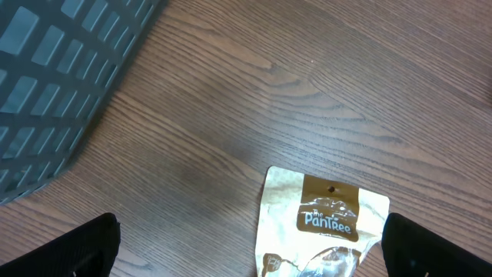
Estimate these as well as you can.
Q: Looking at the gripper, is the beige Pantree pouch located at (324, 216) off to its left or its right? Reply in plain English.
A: With respect to the fingers, the beige Pantree pouch located at (324, 216) is located on the right.
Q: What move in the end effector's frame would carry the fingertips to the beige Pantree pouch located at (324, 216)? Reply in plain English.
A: The TCP reaches the beige Pantree pouch located at (324, 216) after a tool-frame translation of 3.5 inches to the right, 5.1 inches down and 5.7 inches forward.
